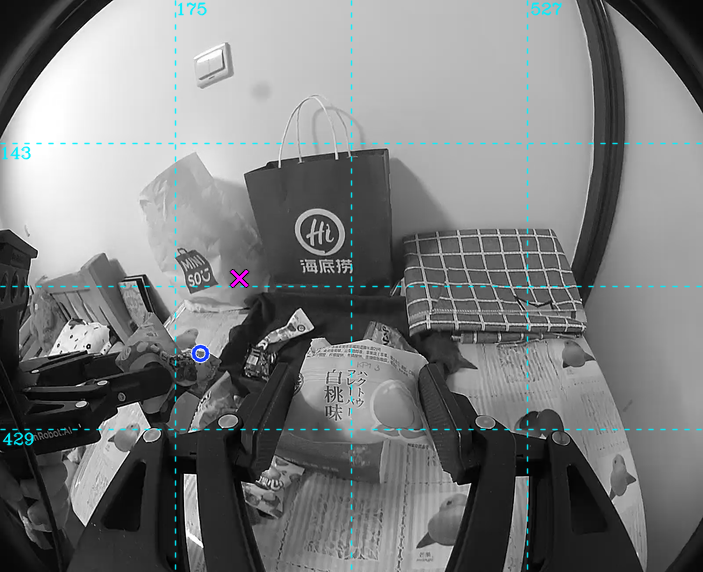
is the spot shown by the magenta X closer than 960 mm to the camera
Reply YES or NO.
YES
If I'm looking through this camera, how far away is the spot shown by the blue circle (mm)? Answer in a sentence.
From the viewpoint of this photo, the spot shown by the blue circle is 149 mm away.
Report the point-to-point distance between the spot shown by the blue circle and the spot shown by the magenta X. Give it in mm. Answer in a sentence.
Measured in 3D, the distance from the spot shown by the blue circle to the spot shown by the magenta X is 370 mm.
